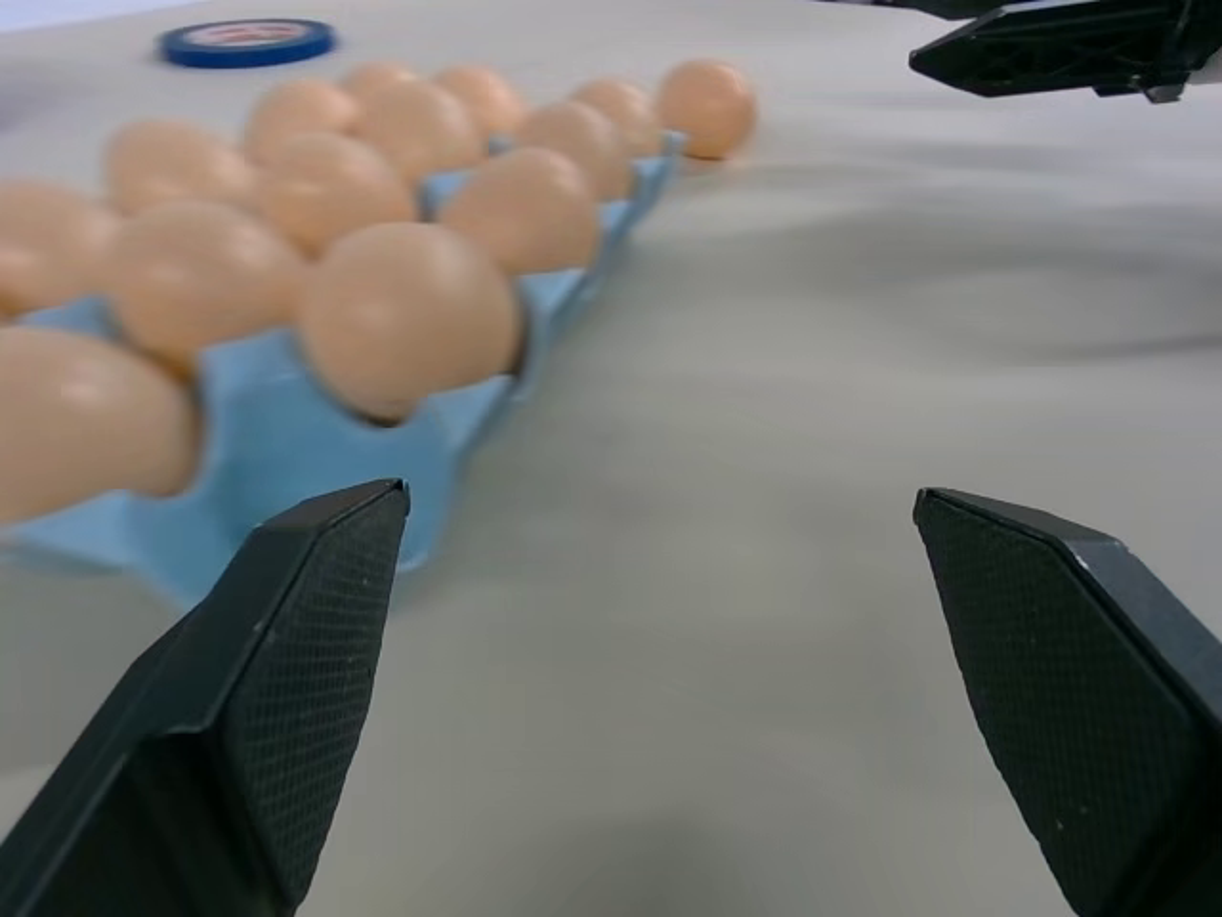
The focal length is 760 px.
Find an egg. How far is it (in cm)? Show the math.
Position in the image: (707, 100)
Opposite edges: (678, 67), (739, 145)
Size in pixels = sqrt((739 - 678)^2 + (145 - 67)^2) = 99 px
Physical size: about 4.7 cm
Distance = focal length * physical size / size in pixels = 760 * 4.7 / 99 = 36.1 cm
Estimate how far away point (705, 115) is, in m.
0.345
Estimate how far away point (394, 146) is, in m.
0.244
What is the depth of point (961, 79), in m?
0.269
